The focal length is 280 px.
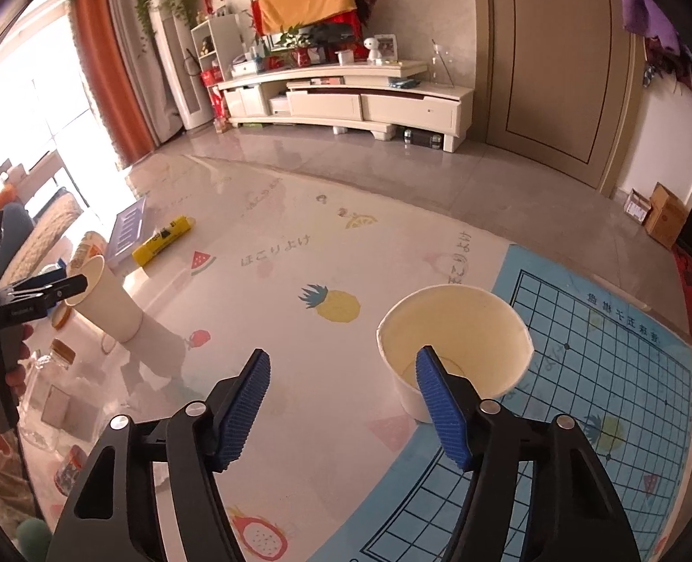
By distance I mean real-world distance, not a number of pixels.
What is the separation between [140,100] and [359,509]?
132.08 inches

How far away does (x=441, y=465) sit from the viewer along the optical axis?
15.3 cm

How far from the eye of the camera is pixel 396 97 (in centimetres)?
121.2

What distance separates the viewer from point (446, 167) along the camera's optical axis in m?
1.22

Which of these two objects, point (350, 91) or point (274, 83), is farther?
point (274, 83)

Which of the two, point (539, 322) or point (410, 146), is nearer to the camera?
point (539, 322)

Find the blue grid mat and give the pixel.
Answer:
(590, 397)

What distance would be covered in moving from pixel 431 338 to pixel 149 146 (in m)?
3.34

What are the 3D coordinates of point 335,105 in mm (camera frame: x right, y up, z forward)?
(-61, 1046, 1430)

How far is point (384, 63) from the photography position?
44.28 inches

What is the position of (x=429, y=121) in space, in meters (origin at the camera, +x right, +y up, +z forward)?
(0.430, 0.818, 1.223)

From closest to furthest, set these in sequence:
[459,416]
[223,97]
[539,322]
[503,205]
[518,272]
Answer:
[459,416]
[539,322]
[518,272]
[503,205]
[223,97]

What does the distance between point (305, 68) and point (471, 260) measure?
1.70 meters

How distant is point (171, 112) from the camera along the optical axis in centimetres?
214.0

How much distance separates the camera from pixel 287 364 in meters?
0.22

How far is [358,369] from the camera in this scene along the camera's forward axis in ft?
0.68

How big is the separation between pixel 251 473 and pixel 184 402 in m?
0.09

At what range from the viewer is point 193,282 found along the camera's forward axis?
28.8 centimetres
